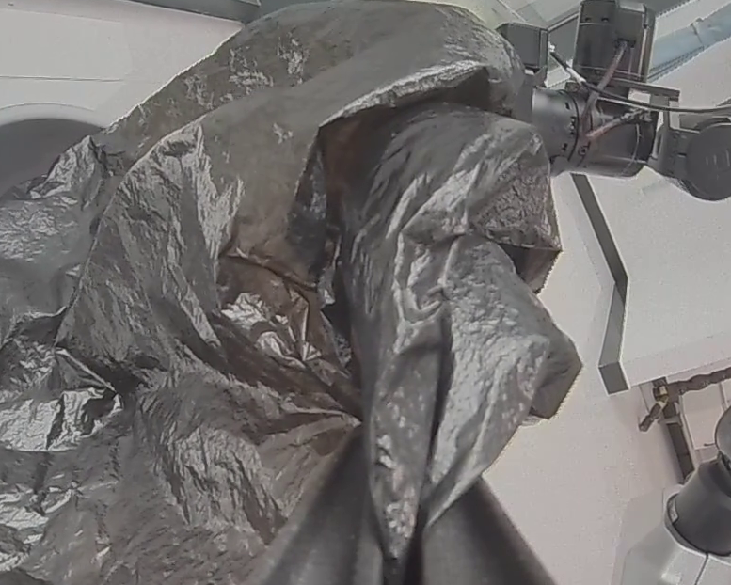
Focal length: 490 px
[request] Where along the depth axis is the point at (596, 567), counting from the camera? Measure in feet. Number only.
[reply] 4.5
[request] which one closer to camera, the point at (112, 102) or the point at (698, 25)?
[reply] point at (112, 102)
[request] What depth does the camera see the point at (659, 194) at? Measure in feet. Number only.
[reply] 8.2
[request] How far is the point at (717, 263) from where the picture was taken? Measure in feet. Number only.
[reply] 7.0
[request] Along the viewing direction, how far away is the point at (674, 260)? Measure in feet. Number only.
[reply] 7.8
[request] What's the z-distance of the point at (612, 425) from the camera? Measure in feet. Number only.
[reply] 6.2
